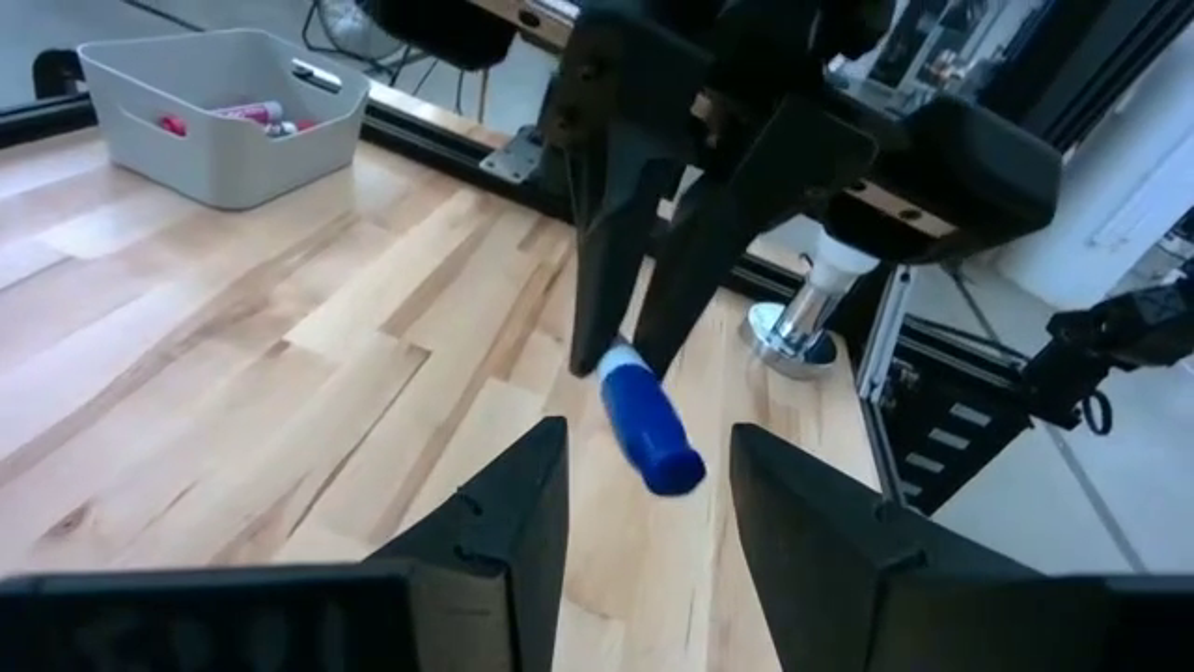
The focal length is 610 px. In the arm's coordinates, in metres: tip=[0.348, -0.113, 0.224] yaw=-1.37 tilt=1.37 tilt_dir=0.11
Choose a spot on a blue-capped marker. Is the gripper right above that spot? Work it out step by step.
Blue-capped marker: pixel (648, 430)
Where the gripper would land: (658, 447)
Gap right in the image ≈ -0.007 m
Gap up in the image ≈ -0.008 m, ignoring height (the point only appears above the landing spot because of the viewpoint)
Image right, in the arm's axes = (cos(yaw), sin(yaw)) = (cos(-1.37), sin(-1.37)) = (0.199, -0.980)
Image up, in the arm's axes = (-sin(yaw), cos(yaw)) = (0.980, 0.199)
Move = gap right × image right + gap up × image up = -0.007 × (0.199, -0.980) + (-0.008) × (0.980, 0.199) = (-0.009, 0.005) m
Target = tip + move = (0.348, -0.113) + (-0.009, 0.005) = (0.339, -0.108) m
Distance to move = √((-0.009)² + 0.005²) = 0.010 m
Lined up (within 0.02 m)? 0.010 < 0.02, so yes
